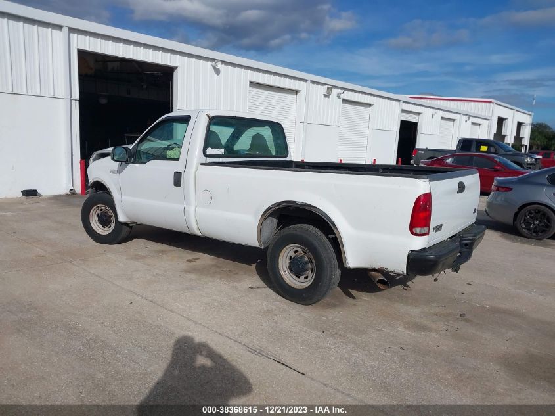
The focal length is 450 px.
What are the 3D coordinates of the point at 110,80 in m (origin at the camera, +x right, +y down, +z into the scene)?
(-8.25, -6.30, 22.03)

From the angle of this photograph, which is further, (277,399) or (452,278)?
(452,278)

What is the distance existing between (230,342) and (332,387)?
100 cm

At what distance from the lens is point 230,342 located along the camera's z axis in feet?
12.4

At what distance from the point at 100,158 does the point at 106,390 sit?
4945 millimetres

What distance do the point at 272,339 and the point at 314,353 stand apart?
41 centimetres

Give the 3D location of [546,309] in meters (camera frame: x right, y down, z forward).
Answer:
(2.99, 1.12, 4.95)

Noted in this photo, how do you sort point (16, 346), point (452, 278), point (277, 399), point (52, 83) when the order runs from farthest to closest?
point (52, 83)
point (452, 278)
point (16, 346)
point (277, 399)

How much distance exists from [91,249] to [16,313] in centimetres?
237

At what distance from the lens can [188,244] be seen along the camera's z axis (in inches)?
275

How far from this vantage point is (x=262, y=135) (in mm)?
6293

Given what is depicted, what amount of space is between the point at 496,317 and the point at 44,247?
6011 millimetres

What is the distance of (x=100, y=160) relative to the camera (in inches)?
257

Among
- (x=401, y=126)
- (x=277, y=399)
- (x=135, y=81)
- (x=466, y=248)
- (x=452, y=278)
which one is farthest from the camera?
(x=401, y=126)

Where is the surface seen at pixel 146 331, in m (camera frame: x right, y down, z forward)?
(-1.15, 1.08, 3.91)

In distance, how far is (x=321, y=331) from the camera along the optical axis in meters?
4.07

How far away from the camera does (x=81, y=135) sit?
22375 millimetres

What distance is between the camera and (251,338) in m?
3.86

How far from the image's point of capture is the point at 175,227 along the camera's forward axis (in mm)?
5633

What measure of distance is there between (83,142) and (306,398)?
22.1 meters

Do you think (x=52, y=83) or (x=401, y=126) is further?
(x=401, y=126)

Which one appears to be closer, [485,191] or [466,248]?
[466,248]

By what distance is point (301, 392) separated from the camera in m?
3.11
